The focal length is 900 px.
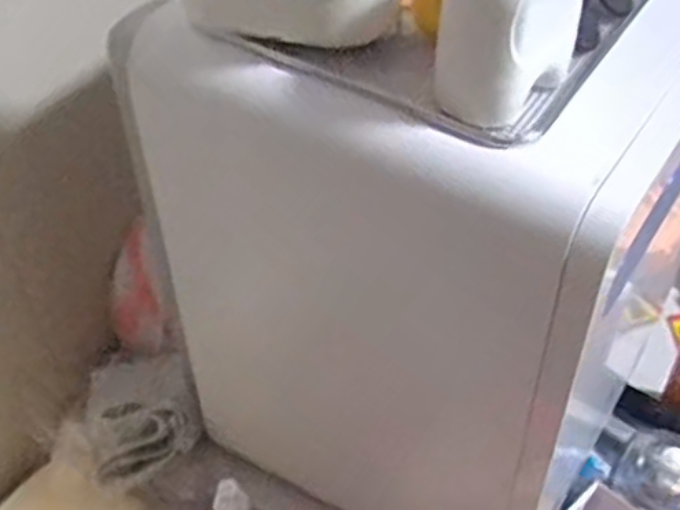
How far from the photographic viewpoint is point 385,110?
19.41 inches

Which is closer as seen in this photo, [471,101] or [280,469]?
[471,101]

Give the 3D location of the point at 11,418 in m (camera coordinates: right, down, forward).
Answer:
(-0.275, 0.139, 0.789)

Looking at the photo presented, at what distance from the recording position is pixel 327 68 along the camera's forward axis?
0.507m

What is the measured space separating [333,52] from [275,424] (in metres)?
0.337

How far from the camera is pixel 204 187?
1.969ft

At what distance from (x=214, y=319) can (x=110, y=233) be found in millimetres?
204

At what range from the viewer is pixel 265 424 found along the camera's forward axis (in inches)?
28.99

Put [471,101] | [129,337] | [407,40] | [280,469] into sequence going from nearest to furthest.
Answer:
[471,101] < [407,40] < [280,469] < [129,337]

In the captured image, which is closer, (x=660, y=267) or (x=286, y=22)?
(x=286, y=22)

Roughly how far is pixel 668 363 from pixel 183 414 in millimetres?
499

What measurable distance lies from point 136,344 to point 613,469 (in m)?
0.466

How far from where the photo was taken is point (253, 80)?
1.719 feet

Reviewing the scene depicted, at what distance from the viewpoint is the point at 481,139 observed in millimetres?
474

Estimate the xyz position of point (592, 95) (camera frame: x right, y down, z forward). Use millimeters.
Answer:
(225, -142, 792)

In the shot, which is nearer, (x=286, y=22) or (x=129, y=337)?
(x=286, y=22)

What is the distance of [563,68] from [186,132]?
232 millimetres

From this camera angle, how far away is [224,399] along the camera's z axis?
0.744 meters

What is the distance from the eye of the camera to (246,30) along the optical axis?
51.2 cm

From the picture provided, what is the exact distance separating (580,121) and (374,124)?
385mm

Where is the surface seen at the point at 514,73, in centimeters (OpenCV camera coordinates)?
(8.9, -9.2, 45.7)

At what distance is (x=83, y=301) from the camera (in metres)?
0.840

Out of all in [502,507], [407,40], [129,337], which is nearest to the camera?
[407,40]
